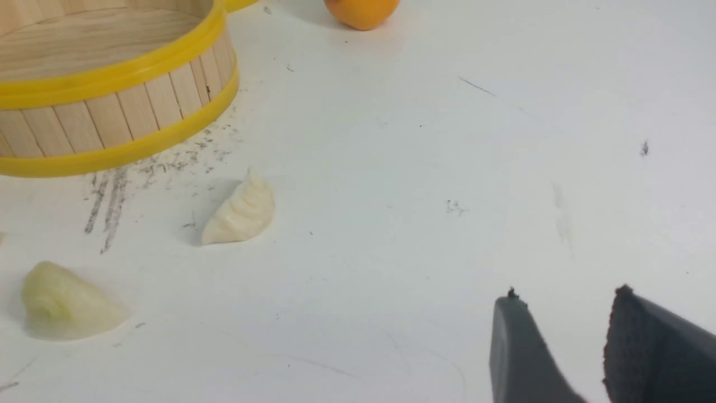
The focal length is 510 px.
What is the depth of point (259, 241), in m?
0.297
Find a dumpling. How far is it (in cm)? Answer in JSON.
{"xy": [239, 221], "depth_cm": 29.6}
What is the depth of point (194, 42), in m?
0.350
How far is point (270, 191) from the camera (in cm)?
31.9
